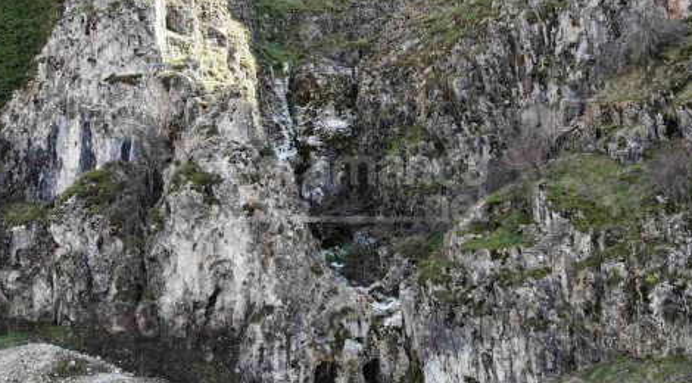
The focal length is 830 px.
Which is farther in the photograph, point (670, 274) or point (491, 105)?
point (491, 105)

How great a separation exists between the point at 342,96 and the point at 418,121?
26.0 ft

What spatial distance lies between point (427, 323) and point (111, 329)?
15264 mm

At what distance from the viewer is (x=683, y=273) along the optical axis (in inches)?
1089

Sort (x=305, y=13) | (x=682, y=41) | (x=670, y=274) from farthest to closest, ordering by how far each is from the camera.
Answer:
(x=305, y=13) > (x=682, y=41) > (x=670, y=274)

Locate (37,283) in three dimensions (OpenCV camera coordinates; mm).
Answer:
(-15112, 4506, 40654)

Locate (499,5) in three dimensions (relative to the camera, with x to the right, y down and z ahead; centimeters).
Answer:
(860, -1041, 4626)

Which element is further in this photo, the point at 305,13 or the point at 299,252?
the point at 305,13

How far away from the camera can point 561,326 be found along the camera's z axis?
29.7 meters

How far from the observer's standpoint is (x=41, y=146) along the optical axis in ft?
147

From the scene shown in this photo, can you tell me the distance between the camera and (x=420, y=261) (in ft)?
127

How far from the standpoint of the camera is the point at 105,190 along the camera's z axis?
4150 cm

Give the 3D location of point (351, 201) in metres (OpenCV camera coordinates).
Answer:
(0.28, 0.52, 45.55)

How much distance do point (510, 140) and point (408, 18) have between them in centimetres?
1829

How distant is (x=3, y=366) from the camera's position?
3523 cm

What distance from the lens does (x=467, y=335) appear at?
103ft

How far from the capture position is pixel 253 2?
198 ft

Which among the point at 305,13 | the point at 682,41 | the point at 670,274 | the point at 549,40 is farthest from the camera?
the point at 305,13

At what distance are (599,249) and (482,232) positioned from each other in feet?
17.0

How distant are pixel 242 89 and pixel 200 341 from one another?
15.1 metres

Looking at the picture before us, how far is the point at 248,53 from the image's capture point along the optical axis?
5177 centimetres

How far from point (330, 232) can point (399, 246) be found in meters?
4.89

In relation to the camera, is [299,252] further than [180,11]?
No
